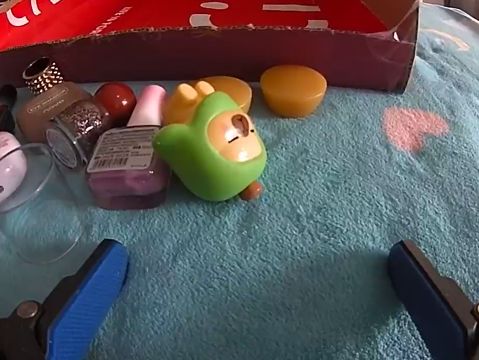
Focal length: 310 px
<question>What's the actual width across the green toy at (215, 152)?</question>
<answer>3.6 centimetres</answer>
